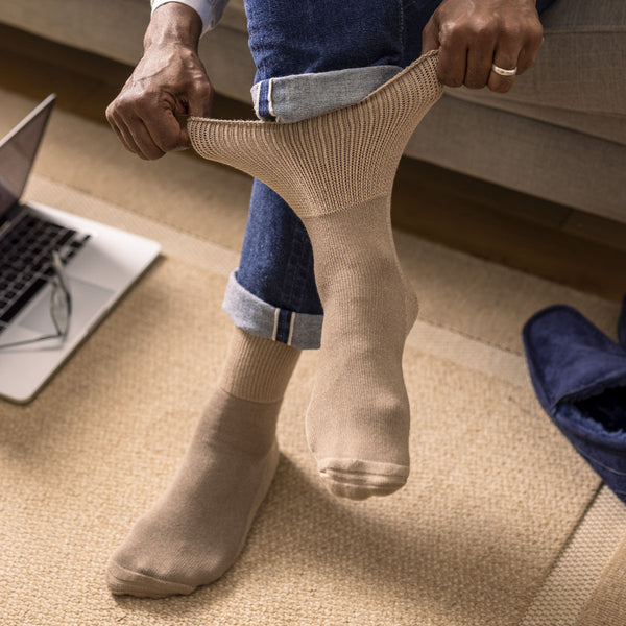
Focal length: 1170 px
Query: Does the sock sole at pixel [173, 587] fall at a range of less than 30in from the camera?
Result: no
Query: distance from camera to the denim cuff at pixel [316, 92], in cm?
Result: 107.0cm
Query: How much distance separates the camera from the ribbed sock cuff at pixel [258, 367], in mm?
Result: 1221mm
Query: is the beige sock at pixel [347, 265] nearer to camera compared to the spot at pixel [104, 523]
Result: yes
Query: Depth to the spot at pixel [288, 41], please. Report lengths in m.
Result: 1.075m
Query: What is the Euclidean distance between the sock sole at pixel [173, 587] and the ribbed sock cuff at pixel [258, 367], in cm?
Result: 24.6cm
